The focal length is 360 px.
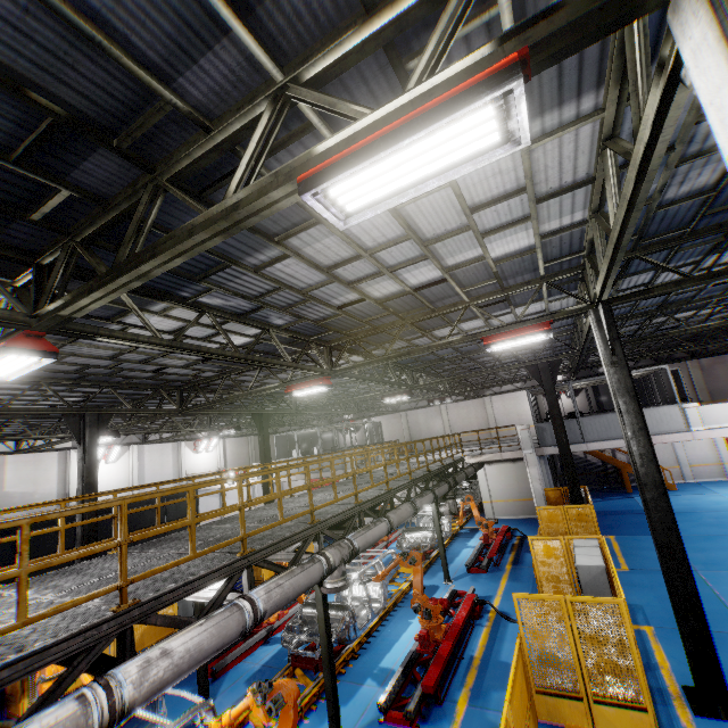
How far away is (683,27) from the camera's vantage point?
6.78 ft

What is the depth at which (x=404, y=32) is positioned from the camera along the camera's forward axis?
10.4 feet

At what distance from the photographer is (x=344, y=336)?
38.7 feet

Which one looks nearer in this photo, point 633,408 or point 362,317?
point 633,408

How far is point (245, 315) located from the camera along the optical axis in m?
8.73

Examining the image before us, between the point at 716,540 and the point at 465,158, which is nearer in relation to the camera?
the point at 465,158

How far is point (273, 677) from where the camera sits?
9.40 meters

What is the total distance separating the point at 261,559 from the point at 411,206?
6.48 m

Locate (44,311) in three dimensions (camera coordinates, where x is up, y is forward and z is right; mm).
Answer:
(737, 5074, -4448)

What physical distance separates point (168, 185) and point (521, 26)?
3545mm

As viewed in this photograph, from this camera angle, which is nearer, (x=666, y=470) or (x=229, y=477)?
(x=229, y=477)

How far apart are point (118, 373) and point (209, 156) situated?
10980 mm

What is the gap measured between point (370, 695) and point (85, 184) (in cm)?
1128

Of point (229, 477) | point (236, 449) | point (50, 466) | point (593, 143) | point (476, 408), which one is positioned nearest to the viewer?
point (593, 143)

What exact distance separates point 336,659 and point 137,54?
12471 mm

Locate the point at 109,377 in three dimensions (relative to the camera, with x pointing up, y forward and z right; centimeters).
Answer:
(-44, 1230, -859)

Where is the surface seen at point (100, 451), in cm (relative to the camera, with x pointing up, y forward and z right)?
(-598, 2503, -1811)

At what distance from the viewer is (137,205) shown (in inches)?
177

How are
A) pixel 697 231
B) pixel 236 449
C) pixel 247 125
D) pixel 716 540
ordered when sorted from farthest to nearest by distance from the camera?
pixel 236 449 → pixel 716 540 → pixel 697 231 → pixel 247 125

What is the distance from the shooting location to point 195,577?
538 cm

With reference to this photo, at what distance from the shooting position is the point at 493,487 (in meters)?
22.7

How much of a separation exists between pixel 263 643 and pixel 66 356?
10.5m

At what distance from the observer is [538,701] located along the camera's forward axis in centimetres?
721
